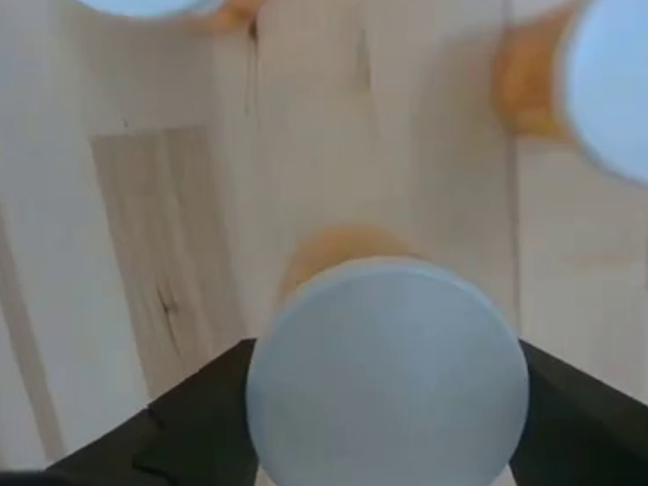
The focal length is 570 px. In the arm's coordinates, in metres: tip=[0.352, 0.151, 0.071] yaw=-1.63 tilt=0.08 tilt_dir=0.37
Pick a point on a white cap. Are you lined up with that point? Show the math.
White cap: at (387, 378)
Spot straight below the gripper: (381, 358)
Gap right in the picture: about 0.000 m
Gap up in the picture: about 0.008 m (measured in the arm's xy plane; from this camera angle, the point appears below the landing spot)
Picture right, in the arm's axes = (cos(yaw), sin(yaw)) = (cos(-1.63), sin(-1.63)) = (-0.059, -0.998)
Picture up, in the arm's axes = (-sin(yaw), cos(yaw)) = (0.998, -0.059)
Move = gap right * picture right + gap up * picture up = 0.000 * (-0.059, -0.998) + 0.008 * (0.998, -0.059) = (0.008, 0.000) m
Goal = tip + move = (0.352, 0.151) + (0.008, 0.000) = (0.360, 0.151) m
Distance to move = sqrt(0.008^2 + 0.000^2) = 0.008 m
Lined up (within 0.02 m)? 0.008 < 0.02, so yes
